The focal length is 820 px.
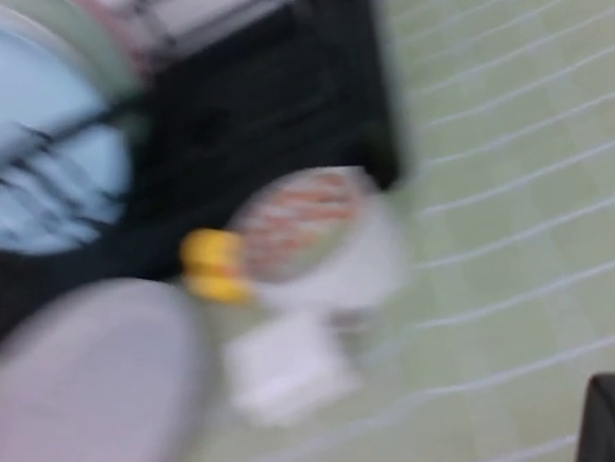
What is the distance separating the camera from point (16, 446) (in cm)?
50.4

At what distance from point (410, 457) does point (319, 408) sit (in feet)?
0.192

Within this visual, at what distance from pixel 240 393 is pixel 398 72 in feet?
0.788

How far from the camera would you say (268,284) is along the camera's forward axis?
0.431 meters

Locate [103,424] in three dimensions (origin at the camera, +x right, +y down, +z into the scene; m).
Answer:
(-0.116, 0.110, 0.475)

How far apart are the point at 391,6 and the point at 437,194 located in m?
0.211

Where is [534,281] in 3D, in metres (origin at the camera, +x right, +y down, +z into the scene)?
(0.105, 0.024, 0.383)

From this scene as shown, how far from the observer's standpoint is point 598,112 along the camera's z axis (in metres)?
0.432

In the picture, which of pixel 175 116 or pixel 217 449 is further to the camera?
pixel 175 116

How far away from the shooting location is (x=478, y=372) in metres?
0.368

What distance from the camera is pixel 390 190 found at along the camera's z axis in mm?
475

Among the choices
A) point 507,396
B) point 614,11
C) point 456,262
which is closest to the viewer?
point 507,396

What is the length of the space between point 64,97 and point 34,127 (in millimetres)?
39

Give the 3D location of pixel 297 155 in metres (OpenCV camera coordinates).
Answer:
(-0.006, -0.046, 0.505)

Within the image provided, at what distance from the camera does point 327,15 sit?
1.959ft

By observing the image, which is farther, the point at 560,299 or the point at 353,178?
the point at 353,178

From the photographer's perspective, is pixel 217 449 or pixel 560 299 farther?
pixel 217 449

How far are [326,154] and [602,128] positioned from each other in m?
0.152

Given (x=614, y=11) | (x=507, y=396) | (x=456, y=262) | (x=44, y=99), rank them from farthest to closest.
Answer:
(x=44, y=99), (x=614, y=11), (x=456, y=262), (x=507, y=396)

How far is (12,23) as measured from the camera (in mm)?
532

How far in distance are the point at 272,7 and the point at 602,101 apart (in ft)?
1.083

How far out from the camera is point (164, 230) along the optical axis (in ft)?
1.770

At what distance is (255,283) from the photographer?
0.440 meters
